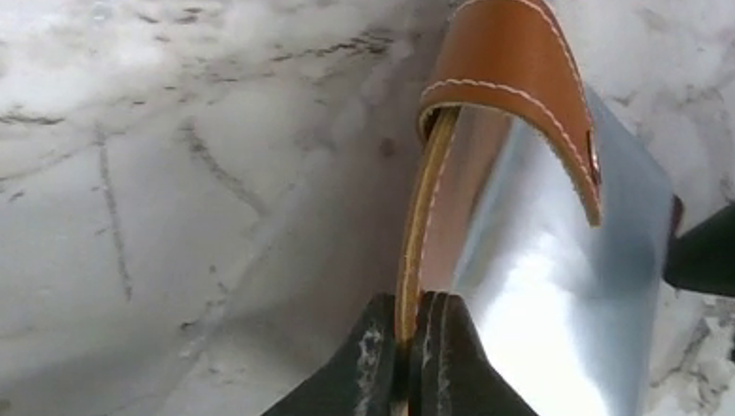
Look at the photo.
Question: What distance separates point (690, 91) from the camera? I need it in centimetres.
Answer: About 27.2 centimeters.

Question: Compute the norm of the vector from point (42, 384) to point (0, 76). I need it in centimetres.
Answer: Around 5.2 centimeters, point to point.

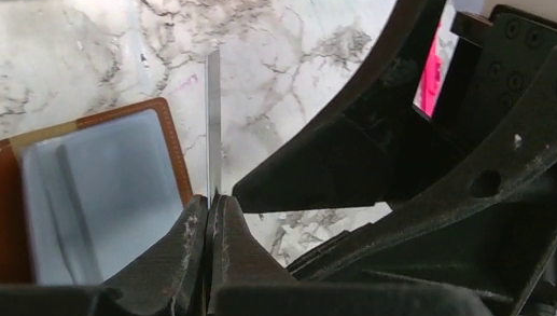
Question: What distance separates point (170, 63) from the camera? I need it in centimetres.
Answer: About 27.5 centimeters.

Question: Compute the norm of the vector from point (465, 85) to point (521, 293). I need it in centimetres.
Answer: Around 8.3 centimeters, point to point.

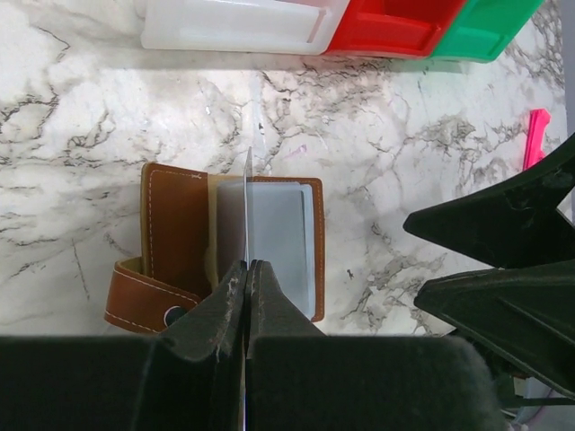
Question: What distance separates point (350, 172) from the camera? I need it in centimetres.
Answer: About 31.4 centimeters.

Question: Compute the norm of the vector from point (541, 208) to point (535, 284). I need it in centimetres.
Answer: Around 9.2 centimeters, point to point.

